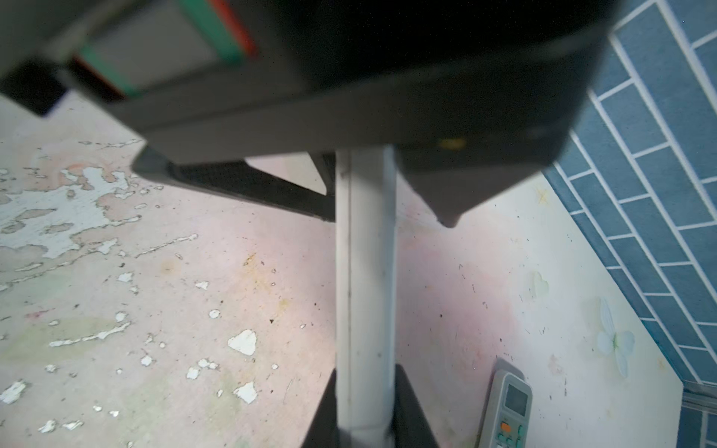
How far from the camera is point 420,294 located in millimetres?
281

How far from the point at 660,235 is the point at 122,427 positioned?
0.67 meters

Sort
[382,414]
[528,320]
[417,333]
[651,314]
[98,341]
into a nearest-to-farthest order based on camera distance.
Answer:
[382,414]
[98,341]
[417,333]
[528,320]
[651,314]

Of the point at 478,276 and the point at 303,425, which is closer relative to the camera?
the point at 303,425

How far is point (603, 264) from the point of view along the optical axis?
477 mm

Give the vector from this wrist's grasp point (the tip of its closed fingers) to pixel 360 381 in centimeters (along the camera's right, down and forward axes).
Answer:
(0.0, -1.7, -3.3)

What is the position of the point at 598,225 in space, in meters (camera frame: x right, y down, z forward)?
(0.411, -0.016, 0.444)

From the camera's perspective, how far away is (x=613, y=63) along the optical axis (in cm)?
31.8

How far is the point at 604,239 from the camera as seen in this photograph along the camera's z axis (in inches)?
17.77

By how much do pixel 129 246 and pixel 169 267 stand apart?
0.096 feet

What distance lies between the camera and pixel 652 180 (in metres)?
0.36

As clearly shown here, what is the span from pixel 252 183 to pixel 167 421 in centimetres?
20.1

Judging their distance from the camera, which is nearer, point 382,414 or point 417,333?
point 382,414

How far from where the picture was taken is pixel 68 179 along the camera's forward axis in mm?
181

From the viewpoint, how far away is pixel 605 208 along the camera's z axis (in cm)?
42.1

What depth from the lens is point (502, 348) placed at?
12.36 inches

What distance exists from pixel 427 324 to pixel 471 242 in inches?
4.68

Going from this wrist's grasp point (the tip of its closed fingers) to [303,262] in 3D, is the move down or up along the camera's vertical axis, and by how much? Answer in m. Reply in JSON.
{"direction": "up", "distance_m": 0.026}

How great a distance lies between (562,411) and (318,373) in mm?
342

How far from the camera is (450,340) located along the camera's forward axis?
11.23 inches

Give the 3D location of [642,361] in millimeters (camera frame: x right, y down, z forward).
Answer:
(483, 205, 438)

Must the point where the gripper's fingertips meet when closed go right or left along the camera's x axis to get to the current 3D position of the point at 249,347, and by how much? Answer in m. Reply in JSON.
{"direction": "left", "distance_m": 0.093}

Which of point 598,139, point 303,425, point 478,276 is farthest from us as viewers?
point 598,139

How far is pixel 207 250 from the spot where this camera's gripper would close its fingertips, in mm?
175

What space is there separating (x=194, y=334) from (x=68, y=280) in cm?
8.5

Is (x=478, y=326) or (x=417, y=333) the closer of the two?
(x=417, y=333)

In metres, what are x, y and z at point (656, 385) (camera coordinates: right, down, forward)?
(0.516, 0.247, 0.443)
